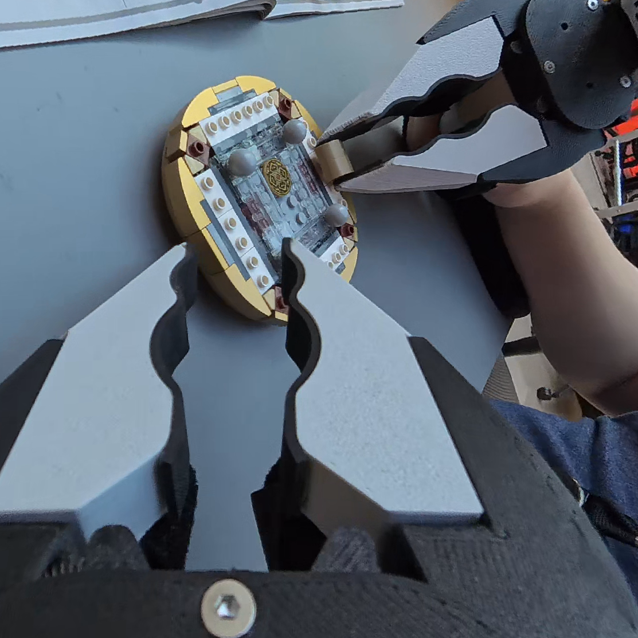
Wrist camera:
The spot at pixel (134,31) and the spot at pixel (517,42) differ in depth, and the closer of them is the spot at pixel (134,31).
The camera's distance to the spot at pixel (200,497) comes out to 0.156 m.
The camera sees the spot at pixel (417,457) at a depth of 0.076 m.
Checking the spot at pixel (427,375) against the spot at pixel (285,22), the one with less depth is the spot at pixel (427,375).
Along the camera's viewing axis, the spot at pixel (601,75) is 0.241 m out.
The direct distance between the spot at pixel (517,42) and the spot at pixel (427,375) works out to 0.213 m.
